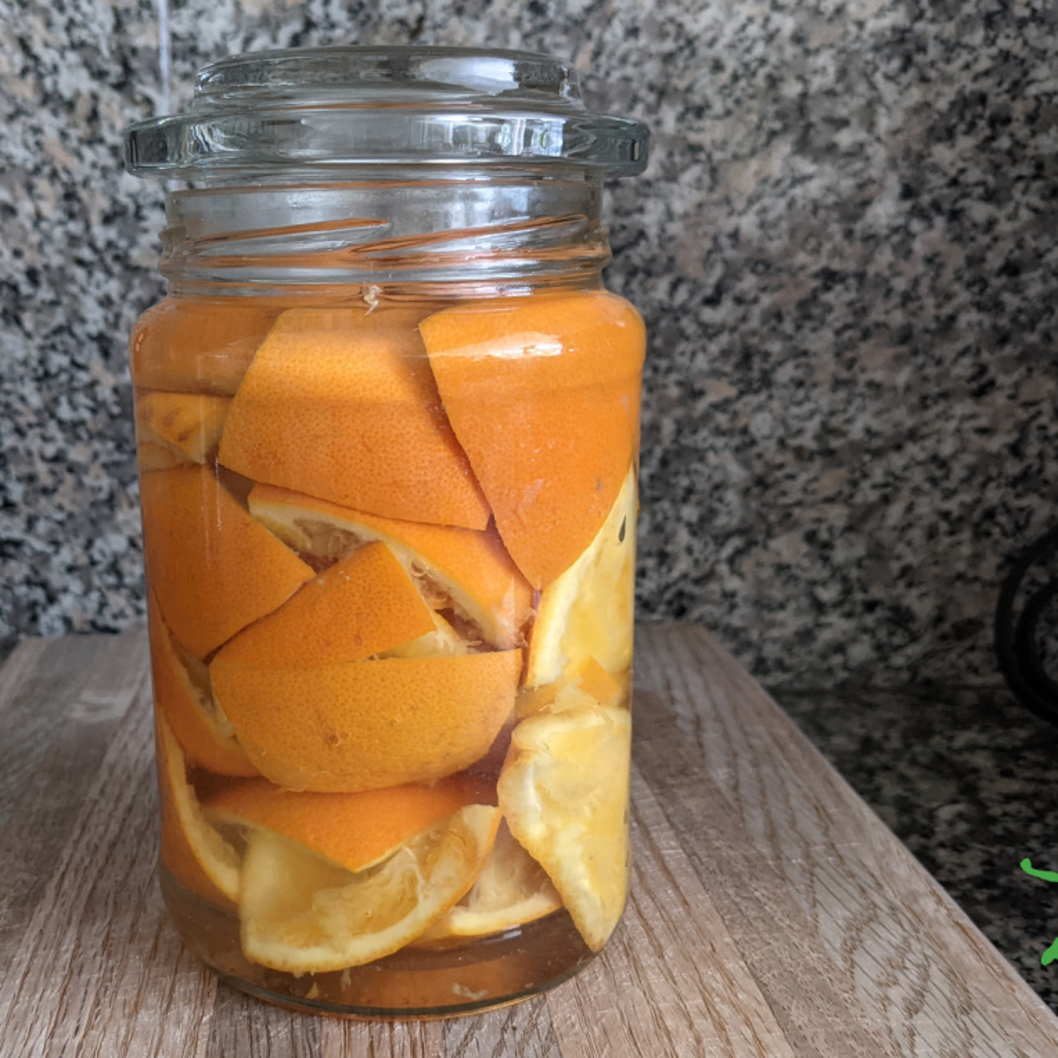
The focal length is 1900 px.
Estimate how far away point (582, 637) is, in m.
0.353
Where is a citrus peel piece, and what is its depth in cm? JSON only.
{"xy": [369, 718], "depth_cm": 33.5}
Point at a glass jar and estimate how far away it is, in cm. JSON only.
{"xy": [391, 526], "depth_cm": 33.1}
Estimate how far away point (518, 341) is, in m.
0.335
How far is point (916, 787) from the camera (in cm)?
48.0
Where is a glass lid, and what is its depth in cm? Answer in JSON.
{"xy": [387, 114], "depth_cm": 33.0}
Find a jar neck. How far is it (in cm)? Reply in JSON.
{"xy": [384, 233], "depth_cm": 33.6}
